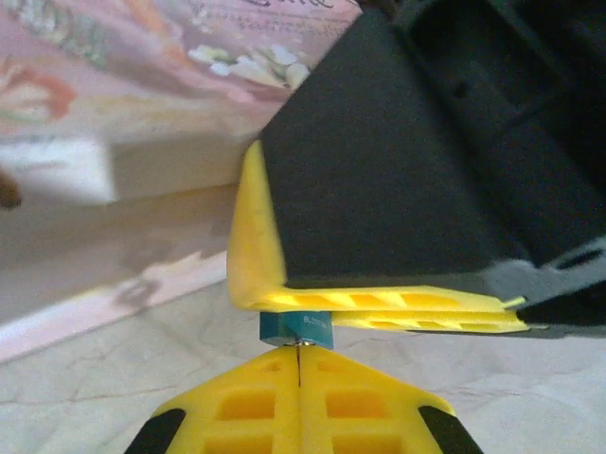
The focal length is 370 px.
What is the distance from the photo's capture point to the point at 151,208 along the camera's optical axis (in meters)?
0.090

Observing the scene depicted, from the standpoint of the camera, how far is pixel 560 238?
4.6 cm

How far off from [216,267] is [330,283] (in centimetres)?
8.4

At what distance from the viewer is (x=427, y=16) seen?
6.7 cm

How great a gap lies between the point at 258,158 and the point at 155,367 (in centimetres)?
8.6

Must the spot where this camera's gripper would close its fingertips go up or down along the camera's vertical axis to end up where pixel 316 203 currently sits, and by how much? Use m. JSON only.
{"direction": "up", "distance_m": 0.040}

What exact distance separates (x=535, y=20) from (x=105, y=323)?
14.0 centimetres

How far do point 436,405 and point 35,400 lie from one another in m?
0.111

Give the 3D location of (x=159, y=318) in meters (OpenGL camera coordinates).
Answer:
(-0.050, -0.033, -0.135)

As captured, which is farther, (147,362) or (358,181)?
(147,362)

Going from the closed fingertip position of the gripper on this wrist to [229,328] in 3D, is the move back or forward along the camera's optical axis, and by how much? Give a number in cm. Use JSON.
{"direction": "forward", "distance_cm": 5.0}

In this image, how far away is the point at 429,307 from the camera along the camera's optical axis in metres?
0.062

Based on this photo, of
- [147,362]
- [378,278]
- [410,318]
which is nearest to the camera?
[378,278]

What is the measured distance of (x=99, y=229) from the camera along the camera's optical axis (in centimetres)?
8.6

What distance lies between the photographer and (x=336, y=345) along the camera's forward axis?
0.514 feet

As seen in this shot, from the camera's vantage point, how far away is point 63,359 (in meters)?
0.116

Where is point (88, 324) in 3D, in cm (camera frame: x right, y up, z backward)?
(-6.8, -3.2, -12.1)

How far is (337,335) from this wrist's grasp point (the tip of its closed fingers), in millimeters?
70

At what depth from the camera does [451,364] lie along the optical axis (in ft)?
0.571

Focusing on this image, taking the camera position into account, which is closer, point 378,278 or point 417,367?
point 378,278

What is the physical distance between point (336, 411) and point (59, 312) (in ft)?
0.272

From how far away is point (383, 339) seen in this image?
0.551ft

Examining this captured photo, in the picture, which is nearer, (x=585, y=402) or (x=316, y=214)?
(x=316, y=214)

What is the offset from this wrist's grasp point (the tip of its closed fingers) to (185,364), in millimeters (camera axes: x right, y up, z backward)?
(-40, -12, -36)

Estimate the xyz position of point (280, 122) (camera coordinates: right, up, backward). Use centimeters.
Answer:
(-0.4, 2.3, -8.0)

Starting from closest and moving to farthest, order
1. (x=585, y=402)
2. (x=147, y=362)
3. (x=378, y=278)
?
(x=378, y=278)
(x=147, y=362)
(x=585, y=402)

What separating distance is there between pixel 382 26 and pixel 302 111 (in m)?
0.021
